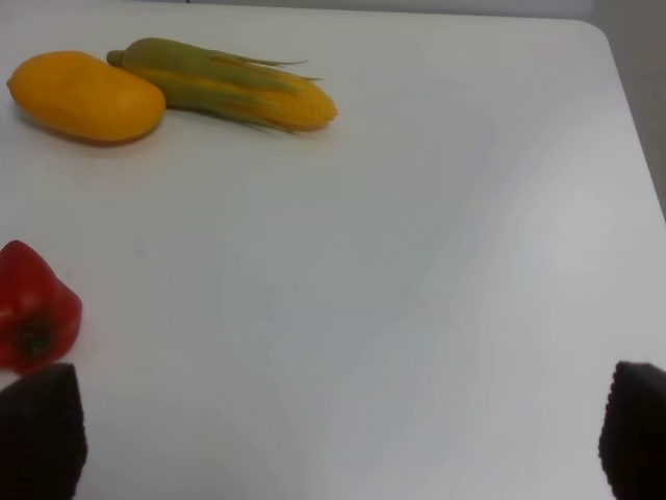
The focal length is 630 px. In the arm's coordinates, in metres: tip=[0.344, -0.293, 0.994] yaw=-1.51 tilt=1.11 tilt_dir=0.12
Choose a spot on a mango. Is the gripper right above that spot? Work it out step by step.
Mango: pixel (86, 96)
Spot straight below the gripper: below the picture
Gap right in the picture ~ -0.189 m
Gap up in the picture ~ 0.333 m
Picture right, in the arm's axes = (cos(yaw), sin(yaw)) = (cos(-1.51), sin(-1.51)) = (0.061, -0.998)
Picture up, in the arm's axes = (-sin(yaw), cos(yaw)) = (0.998, 0.061)
Move = gap right * picture right + gap up * picture up = -0.189 * (0.061, -0.998) + 0.333 * (0.998, 0.061) = (0.321, 0.209) m
Goal = tip + move = (0.344, -0.293) + (0.321, 0.209) = (0.665, -0.084) m
Length of the move = sqrt(0.321**2 + 0.209**2) = 0.383 m
Lined up (within 0.02 m)? 0.383 >= 0.02, so no
